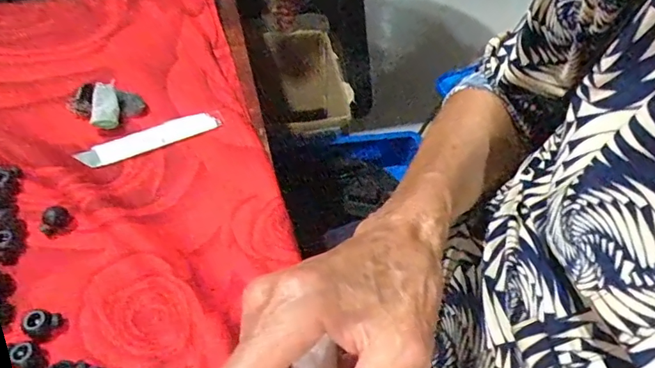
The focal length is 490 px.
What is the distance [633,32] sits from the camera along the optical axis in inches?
8.27

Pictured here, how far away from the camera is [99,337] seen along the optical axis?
0.28 m

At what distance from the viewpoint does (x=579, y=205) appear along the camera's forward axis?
216 mm

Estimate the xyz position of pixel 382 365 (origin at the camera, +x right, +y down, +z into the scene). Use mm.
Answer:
(20, 67, 180)

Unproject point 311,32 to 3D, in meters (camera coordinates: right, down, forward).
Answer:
(-0.029, -0.271, 0.873)

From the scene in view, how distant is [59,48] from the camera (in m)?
0.43

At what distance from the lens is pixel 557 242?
23.5 centimetres

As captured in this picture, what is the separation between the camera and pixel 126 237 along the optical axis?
30.8 centimetres

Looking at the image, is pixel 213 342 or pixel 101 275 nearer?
pixel 213 342

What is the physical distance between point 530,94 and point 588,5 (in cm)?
8.5

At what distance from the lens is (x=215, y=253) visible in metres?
0.31

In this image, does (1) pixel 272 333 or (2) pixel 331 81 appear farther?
(2) pixel 331 81

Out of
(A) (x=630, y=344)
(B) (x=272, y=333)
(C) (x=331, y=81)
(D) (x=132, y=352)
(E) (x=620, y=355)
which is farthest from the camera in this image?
(C) (x=331, y=81)

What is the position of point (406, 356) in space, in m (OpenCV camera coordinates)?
(0.029, 0.063, 0.178)

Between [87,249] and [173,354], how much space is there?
0.10 m

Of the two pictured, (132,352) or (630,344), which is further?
(132,352)

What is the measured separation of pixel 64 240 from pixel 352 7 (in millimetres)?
685

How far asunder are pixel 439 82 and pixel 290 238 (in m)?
0.61

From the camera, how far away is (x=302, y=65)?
908mm

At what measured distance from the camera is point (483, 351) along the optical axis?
11.03 inches

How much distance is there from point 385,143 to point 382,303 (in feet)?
1.84

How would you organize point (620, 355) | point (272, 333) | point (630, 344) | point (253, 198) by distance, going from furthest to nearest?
point (253, 198) > point (620, 355) > point (630, 344) > point (272, 333)

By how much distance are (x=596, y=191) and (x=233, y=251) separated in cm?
20.7
